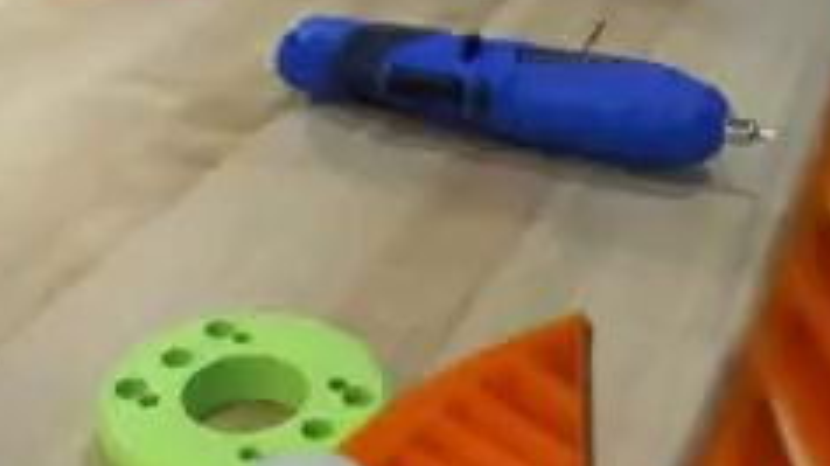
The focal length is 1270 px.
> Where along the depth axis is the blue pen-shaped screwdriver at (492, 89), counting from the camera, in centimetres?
Close to 55.7 cm.
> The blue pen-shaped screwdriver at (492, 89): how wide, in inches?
Just about 1.7 in.
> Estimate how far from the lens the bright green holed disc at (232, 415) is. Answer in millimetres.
412 mm or so.
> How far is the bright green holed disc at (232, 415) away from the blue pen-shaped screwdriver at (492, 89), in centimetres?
They're about 20.9 cm apart.
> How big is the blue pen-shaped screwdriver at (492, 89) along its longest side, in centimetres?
I make the blue pen-shaped screwdriver at (492, 89) about 23.1 cm.
